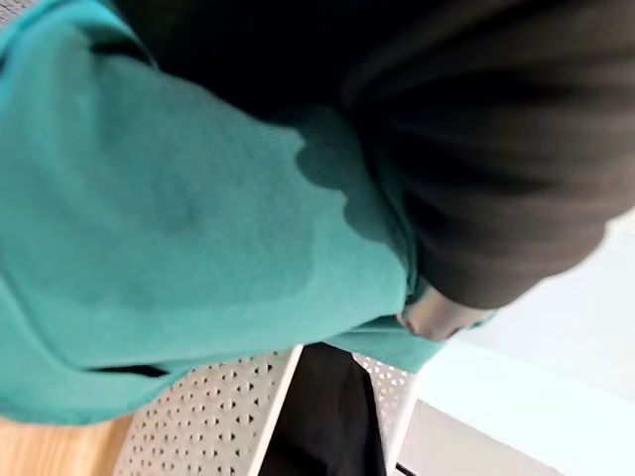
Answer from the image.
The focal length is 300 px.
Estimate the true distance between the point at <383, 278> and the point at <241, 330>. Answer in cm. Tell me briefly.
The 3D distance between the point at <383, 278> and the point at <241, 330> comes to 4.0cm.
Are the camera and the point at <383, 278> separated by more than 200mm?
no
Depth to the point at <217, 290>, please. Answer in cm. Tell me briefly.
From the viewpoint of this photo, the point at <217, 290> is 6.5cm away.
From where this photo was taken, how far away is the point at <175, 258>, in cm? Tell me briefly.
The point at <175, 258> is at a depth of 6.2cm.
